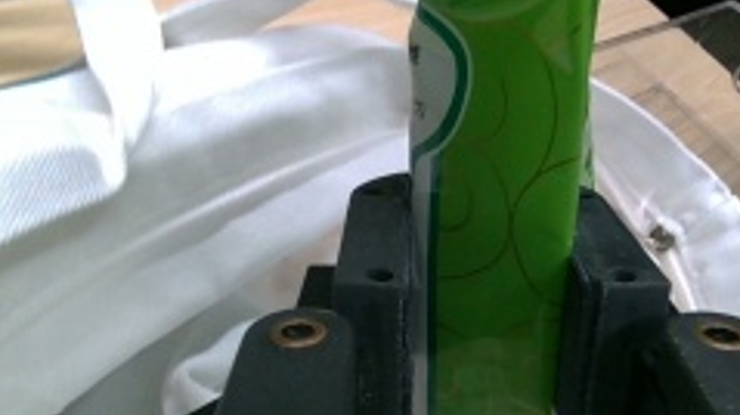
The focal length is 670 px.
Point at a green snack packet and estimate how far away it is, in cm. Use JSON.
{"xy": [503, 35], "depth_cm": 8.0}
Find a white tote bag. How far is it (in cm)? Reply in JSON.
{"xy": [32, 261], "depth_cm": 14.3}
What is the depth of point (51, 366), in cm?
15.7
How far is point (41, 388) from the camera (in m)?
0.155
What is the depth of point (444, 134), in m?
0.085
